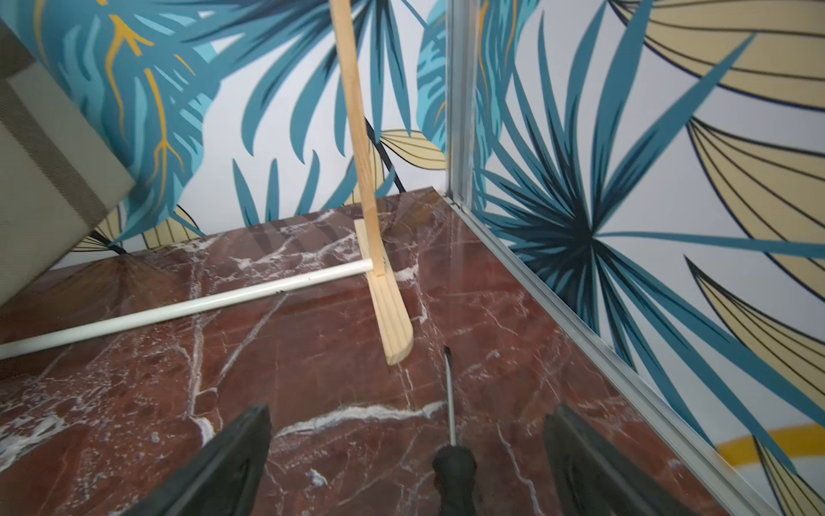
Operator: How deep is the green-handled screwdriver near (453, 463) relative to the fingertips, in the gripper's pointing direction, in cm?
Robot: 4
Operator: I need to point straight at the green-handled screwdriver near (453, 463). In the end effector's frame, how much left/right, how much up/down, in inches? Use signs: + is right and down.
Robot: [1, 4]
